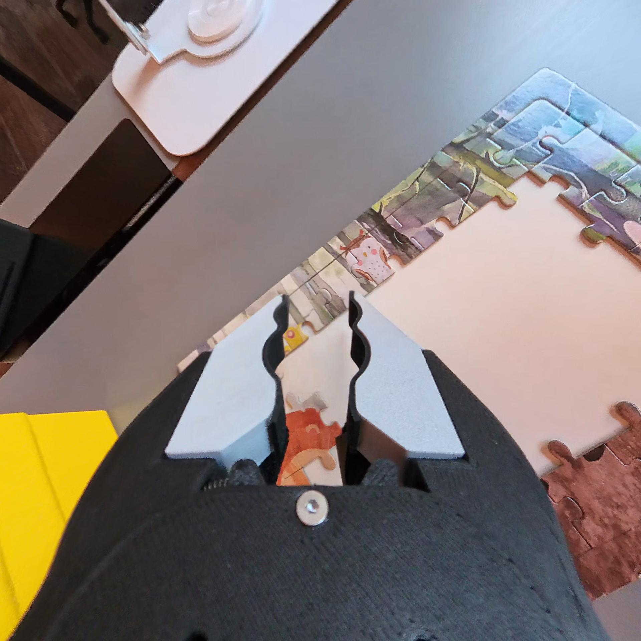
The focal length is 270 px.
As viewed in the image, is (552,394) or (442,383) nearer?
(442,383)

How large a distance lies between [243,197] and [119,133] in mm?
170

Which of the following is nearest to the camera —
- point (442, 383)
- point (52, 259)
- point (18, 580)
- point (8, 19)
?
point (442, 383)

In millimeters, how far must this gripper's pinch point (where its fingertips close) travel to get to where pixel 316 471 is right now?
104

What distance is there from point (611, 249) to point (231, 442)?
190mm

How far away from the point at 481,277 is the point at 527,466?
0.11 meters

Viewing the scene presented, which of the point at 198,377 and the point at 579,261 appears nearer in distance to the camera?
the point at 198,377

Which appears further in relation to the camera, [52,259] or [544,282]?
[52,259]

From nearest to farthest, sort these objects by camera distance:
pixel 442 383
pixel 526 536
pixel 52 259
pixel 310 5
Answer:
pixel 526 536 < pixel 442 383 < pixel 310 5 < pixel 52 259

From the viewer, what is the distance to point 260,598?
0.132 feet

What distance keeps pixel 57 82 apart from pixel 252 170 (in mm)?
2422

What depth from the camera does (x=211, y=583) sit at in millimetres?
42

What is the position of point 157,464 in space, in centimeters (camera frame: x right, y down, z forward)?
(-3.7, 3.3, 6.1)

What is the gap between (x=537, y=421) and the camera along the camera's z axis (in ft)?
0.43

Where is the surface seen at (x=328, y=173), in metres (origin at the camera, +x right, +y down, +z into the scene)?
(0.005, -0.102, 0.187)

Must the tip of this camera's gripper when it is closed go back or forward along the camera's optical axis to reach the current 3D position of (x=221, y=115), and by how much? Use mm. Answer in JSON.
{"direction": "forward", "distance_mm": 67}

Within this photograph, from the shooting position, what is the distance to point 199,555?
0.04 m

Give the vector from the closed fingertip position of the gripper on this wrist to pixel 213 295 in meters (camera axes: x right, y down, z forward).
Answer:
(-0.079, -0.004, 0.047)

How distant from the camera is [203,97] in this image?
228mm

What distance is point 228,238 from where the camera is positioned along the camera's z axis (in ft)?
0.67

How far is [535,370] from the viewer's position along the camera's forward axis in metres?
0.14

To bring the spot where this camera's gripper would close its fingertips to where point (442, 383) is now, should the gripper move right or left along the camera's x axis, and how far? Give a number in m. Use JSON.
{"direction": "right", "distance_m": 0.037}

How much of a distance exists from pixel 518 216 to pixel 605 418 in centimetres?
10.8

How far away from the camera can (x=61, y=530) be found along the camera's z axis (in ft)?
0.48

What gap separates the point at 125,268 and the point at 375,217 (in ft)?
0.69

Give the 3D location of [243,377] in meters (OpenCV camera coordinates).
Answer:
(-0.024, 0.018, 0.084)

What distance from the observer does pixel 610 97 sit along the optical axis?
0.14 m
